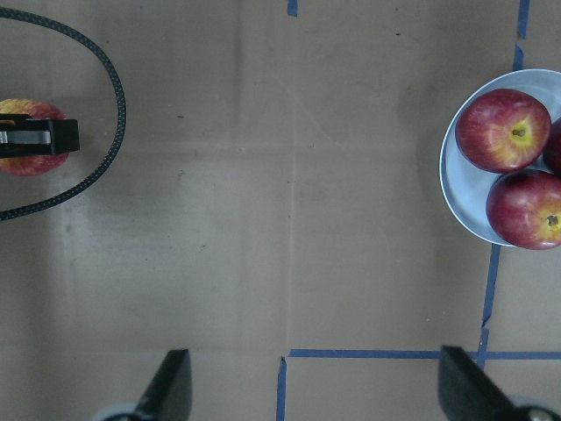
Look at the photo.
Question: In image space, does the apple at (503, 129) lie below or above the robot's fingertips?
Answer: above

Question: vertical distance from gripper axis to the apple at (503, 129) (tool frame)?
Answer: up 11.0cm

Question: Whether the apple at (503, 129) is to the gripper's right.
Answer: yep

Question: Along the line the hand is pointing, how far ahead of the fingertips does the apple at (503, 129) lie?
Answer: approximately 21.7cm

